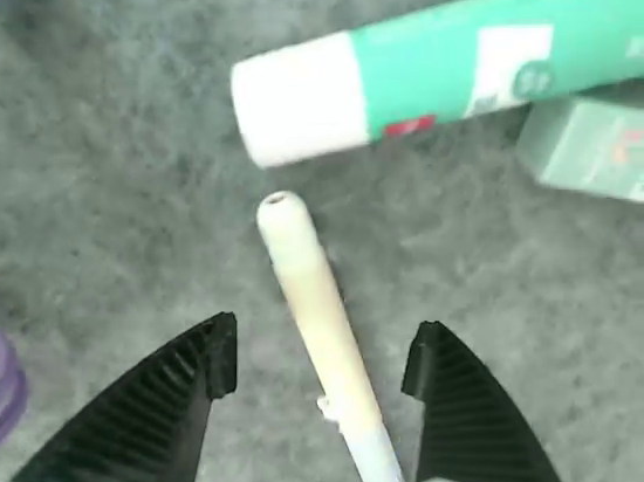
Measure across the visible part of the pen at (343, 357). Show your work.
Actual span ~ 1.2 cm
Opposite edges: (314, 367), (360, 352)
Span in the image = sqrt((360 - 314)**2 + (367 - 352)**2) = 48 px
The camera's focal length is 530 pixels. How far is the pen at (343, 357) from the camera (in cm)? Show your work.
Depth = focal length * actual span / span in the image = 530 * 1.2 / 48 = 13.2 cm
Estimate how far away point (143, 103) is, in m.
0.109
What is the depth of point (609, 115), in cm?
9.1
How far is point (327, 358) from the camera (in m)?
0.134
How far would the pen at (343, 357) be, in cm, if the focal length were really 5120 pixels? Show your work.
Depth = focal length * actual span / span in the image = 5120 * 1.2 / 48 = 128.0 cm
